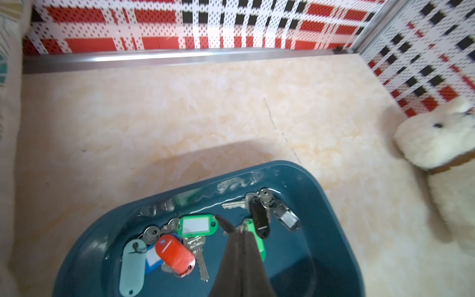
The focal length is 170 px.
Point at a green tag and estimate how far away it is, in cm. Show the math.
Position in the image: (200, 225)
Endpoints: (176, 227), (217, 223)
Size in pixels = √((217 − 176)² + (227 − 223)²) = 41 px
Actual size ≈ 4.9 cm
Depth = focal length × actual size ÷ size in pixels = 170 × 4.9 ÷ 41 = 20.3 cm
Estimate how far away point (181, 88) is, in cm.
29.2
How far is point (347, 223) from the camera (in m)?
0.26
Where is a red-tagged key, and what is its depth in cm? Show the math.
Position in the image: (175, 255)
Endpoints: (158, 239), (191, 270)
Size in pixels = √((191 − 158)² + (270 − 239)²) = 45 px
Actual size ≈ 4.9 cm
Depth = focal length × actual size ÷ size in pixels = 170 × 4.9 ÷ 45 = 18.5 cm
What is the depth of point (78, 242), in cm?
12.9
